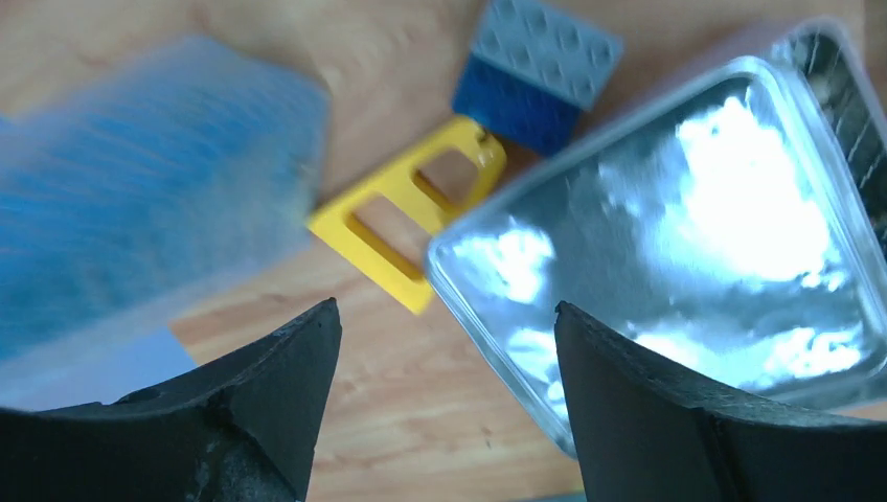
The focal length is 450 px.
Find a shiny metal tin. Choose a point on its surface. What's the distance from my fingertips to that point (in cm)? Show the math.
Where the fingertips would meet: at (447, 308), depth ≈ 14.9 cm
Shiny metal tin: at (688, 227), depth ≈ 21.5 cm
Forward = object depth − fingertip depth = 21.5 − 14.9 = 6.6 cm
Right of the fingertips ≈ 11.5 cm
Down from the fingertips ≈ -3.1 cm
Total distance = √(forward² + right² + down²) = √(6.6² + 11.5² + (-3.1)²) = 13.6 cm
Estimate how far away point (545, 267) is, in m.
0.236
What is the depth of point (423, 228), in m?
0.299
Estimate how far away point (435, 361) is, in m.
0.348
